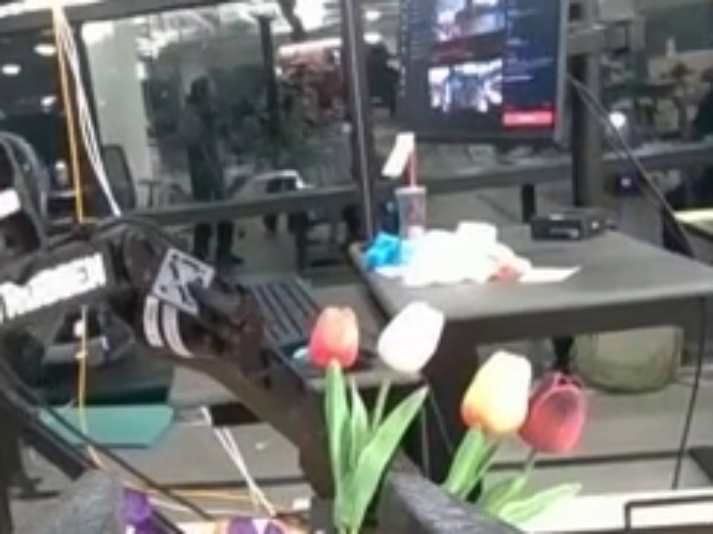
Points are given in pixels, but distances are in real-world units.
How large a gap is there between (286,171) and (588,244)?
216.3cm

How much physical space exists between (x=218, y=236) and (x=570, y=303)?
2516mm

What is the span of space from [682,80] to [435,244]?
2524mm

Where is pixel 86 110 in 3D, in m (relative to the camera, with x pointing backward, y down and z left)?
(-3.627, -0.612, 1.050)

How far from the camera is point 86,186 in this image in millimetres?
3580

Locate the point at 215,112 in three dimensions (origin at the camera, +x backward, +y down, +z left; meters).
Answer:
(-3.668, -0.588, 0.549)

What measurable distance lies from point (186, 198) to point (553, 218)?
7.222 ft

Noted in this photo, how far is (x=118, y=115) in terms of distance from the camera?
11.966 feet

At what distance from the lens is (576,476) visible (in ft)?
10.172

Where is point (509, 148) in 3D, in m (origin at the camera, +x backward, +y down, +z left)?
(-1.435, -0.166, -0.208)

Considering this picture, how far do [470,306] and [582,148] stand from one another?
57.5 cm

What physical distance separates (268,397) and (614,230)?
1.202 meters

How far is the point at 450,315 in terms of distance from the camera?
1.318 meters

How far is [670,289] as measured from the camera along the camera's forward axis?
53.70 inches

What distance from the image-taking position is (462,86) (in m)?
1.566

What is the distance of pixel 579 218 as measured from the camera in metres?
1.748

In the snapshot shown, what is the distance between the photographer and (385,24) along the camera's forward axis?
3667 millimetres

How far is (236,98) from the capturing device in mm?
3667
